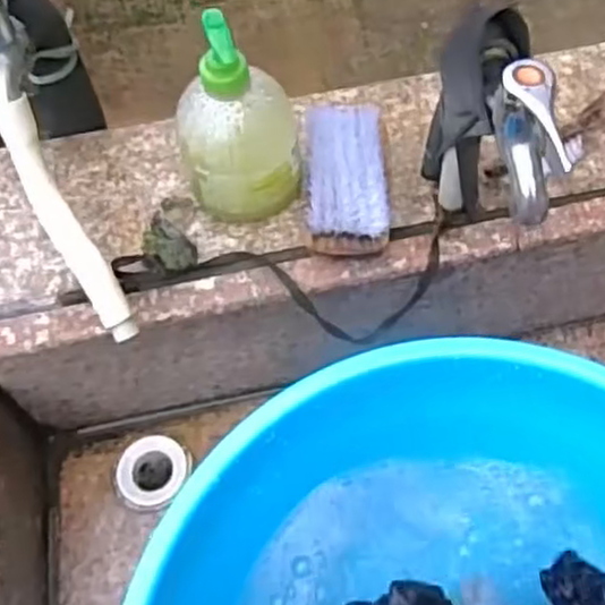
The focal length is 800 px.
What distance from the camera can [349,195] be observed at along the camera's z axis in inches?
22.44

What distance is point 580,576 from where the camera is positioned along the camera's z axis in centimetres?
57.4

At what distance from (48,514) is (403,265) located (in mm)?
374

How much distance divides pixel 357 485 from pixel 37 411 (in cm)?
27.7

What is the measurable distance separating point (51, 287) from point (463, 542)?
367 mm

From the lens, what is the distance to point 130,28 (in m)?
1.378

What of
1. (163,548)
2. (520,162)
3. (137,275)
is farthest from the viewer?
(137,275)

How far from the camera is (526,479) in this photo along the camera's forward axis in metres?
0.637

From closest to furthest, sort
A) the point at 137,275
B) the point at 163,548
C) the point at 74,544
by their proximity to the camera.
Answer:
the point at 163,548, the point at 137,275, the point at 74,544

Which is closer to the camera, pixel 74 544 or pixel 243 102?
pixel 243 102

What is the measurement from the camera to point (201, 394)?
0.729 metres

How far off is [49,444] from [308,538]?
25.6cm

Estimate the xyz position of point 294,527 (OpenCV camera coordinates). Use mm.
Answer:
(-6, 173, 630)

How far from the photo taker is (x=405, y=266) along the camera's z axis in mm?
584

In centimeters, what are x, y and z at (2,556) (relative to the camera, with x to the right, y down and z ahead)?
(-21.2, 18.0, 59.3)

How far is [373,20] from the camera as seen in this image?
1369 mm

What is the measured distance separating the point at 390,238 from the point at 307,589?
269mm

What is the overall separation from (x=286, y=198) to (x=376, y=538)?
10.60 inches

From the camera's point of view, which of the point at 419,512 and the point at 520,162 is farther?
the point at 419,512

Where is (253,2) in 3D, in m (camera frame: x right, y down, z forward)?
(-0.084, -0.513, 1.345)

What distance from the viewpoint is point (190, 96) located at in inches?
21.20

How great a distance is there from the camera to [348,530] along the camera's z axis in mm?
625

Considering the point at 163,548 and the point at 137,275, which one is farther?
the point at 137,275
